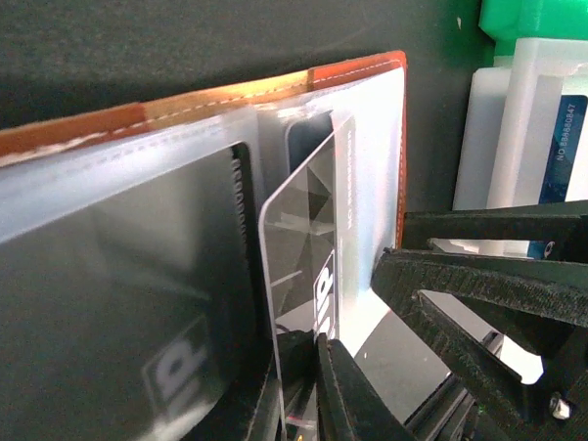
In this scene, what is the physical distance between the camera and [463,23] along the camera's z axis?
0.622 feet

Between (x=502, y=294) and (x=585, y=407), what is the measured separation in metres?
0.036

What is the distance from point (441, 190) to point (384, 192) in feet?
0.323

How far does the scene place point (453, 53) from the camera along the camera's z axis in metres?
0.185

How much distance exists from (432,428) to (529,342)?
203 mm

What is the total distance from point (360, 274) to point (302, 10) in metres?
0.078

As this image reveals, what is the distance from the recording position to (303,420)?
9.0cm

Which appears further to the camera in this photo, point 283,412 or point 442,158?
point 442,158

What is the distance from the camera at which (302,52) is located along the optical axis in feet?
0.314

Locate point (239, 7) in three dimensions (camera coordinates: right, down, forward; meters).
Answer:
(-0.011, -0.043, 0.078)

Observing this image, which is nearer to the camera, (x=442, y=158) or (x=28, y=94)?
(x=28, y=94)

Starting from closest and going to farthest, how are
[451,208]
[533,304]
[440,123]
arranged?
1. [533,304]
2. [440,123]
3. [451,208]

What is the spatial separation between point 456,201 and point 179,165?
0.199 metres

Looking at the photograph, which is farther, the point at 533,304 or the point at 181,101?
the point at 533,304

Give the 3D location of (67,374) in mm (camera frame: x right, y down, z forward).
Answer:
(-36, 25, 60)

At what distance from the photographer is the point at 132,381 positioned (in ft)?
0.232

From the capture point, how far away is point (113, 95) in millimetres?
61

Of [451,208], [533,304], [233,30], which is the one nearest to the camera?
[233,30]

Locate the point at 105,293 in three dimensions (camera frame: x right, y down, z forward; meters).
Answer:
(-0.031, 0.012, 0.063)

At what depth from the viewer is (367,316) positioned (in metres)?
0.139

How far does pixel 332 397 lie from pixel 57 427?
44mm

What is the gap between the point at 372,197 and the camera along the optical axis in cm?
11.9

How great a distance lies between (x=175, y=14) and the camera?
6.7cm
